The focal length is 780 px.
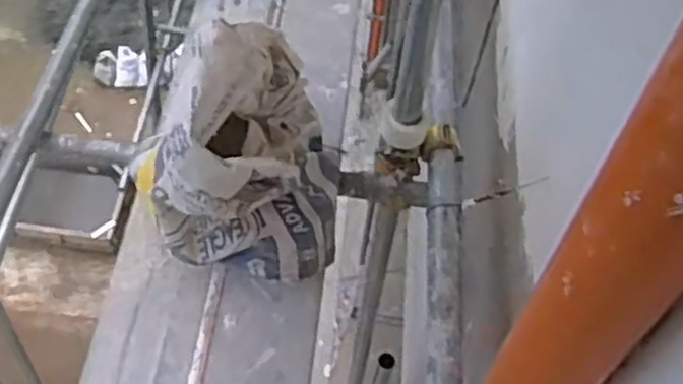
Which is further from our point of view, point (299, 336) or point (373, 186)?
point (373, 186)

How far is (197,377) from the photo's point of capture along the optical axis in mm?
1077

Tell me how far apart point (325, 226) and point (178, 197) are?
0.935 feet

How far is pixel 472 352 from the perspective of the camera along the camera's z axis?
1717 millimetres

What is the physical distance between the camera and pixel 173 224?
1.052 m

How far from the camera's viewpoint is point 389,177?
1443 millimetres

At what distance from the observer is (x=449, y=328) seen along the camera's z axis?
1198mm

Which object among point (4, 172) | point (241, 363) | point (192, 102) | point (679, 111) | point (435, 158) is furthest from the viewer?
point (435, 158)

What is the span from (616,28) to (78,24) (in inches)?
39.15

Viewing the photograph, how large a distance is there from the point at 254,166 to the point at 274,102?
242 millimetres

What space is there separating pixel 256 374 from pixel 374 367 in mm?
1276

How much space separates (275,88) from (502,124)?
2.280 ft

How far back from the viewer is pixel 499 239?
1590mm

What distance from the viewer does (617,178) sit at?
0.636 meters

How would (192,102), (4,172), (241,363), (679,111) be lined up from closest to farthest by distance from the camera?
(679,111), (192,102), (241,363), (4,172)

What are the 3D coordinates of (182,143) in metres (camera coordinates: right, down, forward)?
(-0.177, -0.054, 0.855)

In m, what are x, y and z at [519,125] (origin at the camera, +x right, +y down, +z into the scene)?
(0.336, -0.128, 1.542)

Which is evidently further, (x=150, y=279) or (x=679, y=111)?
(x=150, y=279)

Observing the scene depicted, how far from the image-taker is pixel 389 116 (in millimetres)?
1352

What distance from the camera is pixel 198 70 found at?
2.939 feet

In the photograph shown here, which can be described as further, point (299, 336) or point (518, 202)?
point (518, 202)

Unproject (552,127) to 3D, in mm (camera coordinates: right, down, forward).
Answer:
(370, -116, 1440)

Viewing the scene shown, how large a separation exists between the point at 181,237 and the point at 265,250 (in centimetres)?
12.1
